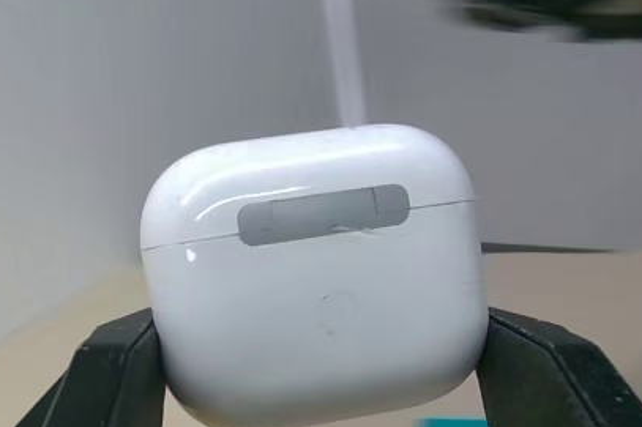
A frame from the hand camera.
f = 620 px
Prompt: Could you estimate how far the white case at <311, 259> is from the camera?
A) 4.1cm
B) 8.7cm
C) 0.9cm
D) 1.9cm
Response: B) 8.7cm

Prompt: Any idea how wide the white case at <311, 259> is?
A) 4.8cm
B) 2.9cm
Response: A) 4.8cm

